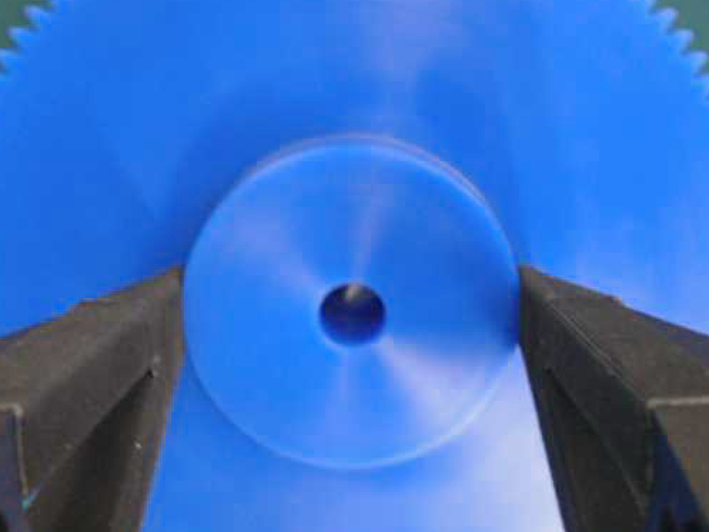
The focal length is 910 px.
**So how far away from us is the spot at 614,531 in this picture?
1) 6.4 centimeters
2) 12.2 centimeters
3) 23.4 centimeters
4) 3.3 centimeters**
2) 12.2 centimeters

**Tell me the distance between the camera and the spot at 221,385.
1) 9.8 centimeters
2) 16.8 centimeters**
2) 16.8 centimeters

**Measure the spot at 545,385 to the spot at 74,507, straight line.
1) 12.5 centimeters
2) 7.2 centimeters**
2) 7.2 centimeters

